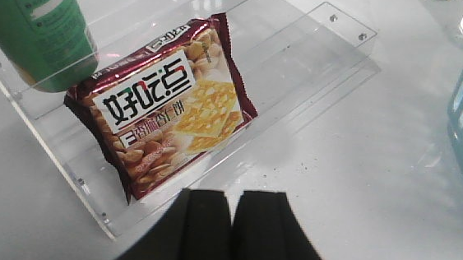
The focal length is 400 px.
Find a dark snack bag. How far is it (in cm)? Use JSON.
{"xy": [163, 107], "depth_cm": 33.0}
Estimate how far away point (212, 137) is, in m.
0.380
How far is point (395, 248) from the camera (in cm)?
34.4
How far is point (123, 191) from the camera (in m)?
0.387
